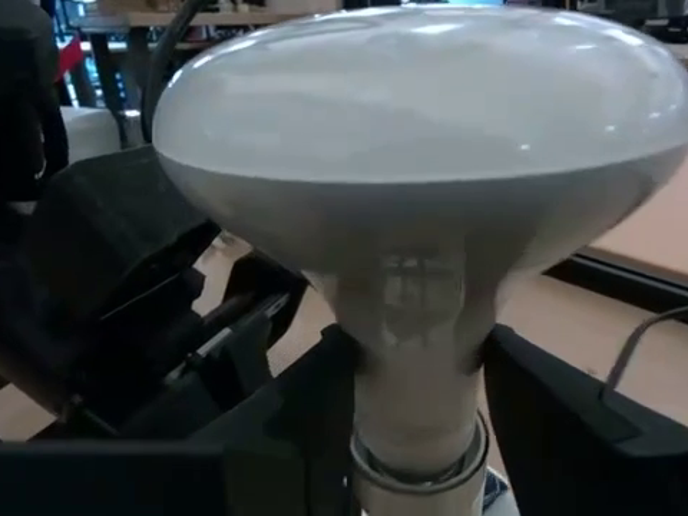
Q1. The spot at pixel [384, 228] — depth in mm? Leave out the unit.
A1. 64

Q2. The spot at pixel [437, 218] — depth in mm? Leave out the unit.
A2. 62

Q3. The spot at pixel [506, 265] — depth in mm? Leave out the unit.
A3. 71

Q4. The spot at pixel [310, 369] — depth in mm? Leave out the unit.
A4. 81

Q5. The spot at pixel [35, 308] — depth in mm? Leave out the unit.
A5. 153

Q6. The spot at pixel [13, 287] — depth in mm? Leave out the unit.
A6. 155

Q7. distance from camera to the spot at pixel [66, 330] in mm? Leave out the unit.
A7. 152

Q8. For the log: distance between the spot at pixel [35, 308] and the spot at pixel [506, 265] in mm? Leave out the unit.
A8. 148

